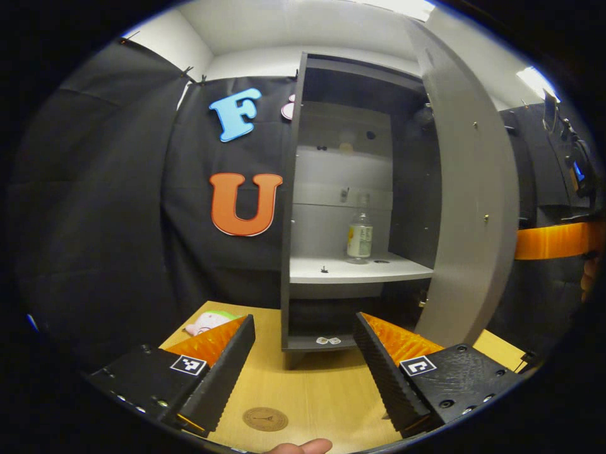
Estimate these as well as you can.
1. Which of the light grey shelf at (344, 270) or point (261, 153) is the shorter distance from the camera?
light grey shelf at (344, 270)
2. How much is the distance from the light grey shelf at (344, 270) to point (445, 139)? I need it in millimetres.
416
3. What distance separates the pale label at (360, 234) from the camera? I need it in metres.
0.471
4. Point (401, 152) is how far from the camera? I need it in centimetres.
55.7
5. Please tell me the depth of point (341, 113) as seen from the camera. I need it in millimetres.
596
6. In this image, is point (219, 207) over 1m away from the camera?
no
